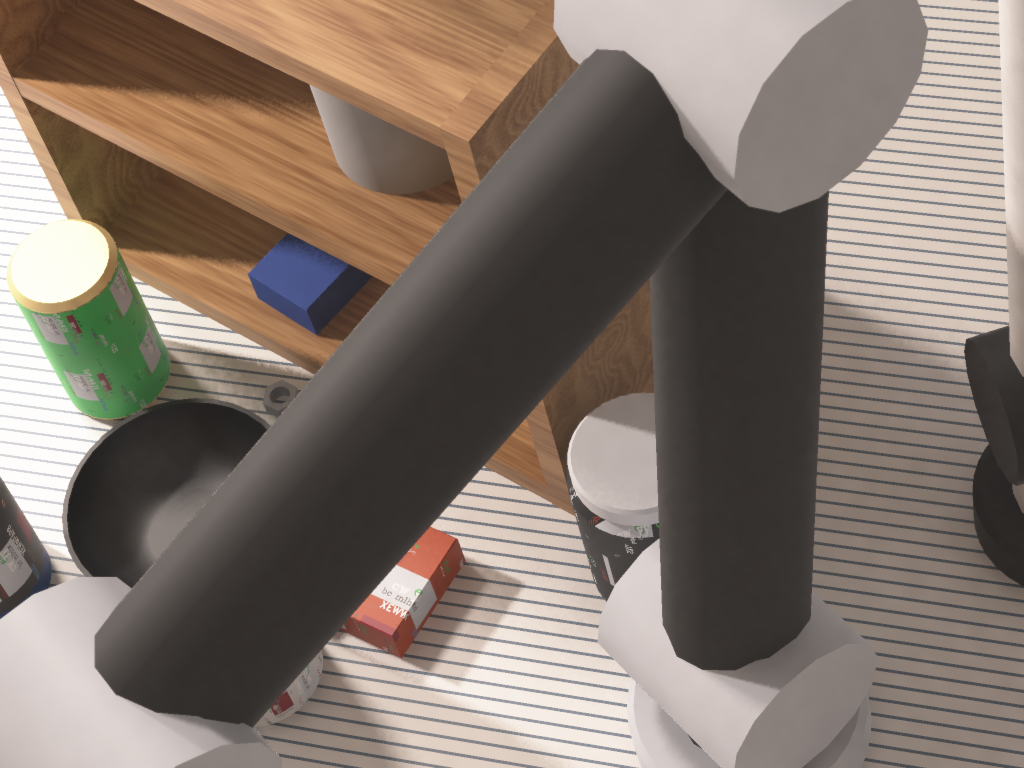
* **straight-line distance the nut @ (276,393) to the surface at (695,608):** 0.41 metres.
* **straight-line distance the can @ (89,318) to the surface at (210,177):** 0.12 metres.
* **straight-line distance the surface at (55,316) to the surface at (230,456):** 0.13 metres.
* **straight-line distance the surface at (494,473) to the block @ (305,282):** 0.16 metres.
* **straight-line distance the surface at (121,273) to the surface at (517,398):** 0.56 metres.
